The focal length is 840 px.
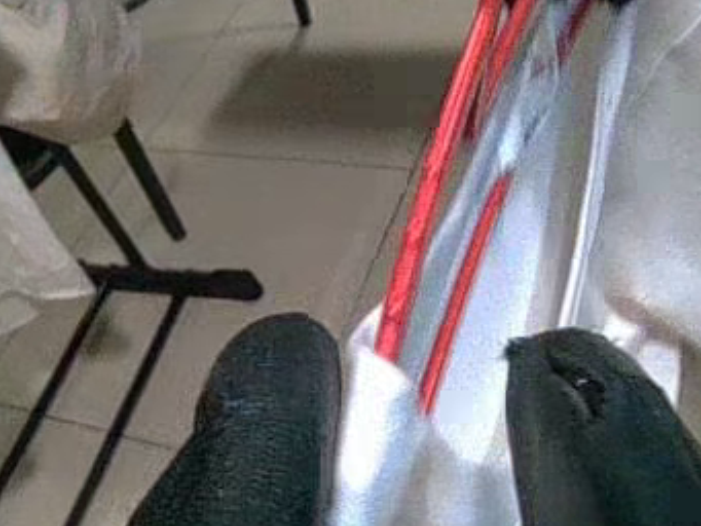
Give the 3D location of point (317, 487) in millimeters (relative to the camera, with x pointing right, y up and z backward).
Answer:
(-3, -19, -68)

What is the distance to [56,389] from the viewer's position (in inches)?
49.55

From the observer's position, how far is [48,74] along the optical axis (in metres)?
0.94

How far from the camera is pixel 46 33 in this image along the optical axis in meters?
0.93

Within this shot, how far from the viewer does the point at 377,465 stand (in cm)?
8.7

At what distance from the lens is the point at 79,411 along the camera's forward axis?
1.22 metres

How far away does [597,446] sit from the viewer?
7.3 centimetres

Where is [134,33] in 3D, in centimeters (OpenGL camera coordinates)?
(-28.1, 29.6, -109.3)

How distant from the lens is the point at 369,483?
0.09m

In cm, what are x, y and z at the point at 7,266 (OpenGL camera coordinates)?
(-39.2, -0.4, -94.9)

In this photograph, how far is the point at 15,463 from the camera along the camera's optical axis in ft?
3.91

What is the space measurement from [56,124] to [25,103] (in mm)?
43

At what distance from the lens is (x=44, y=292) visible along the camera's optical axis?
38.33 inches
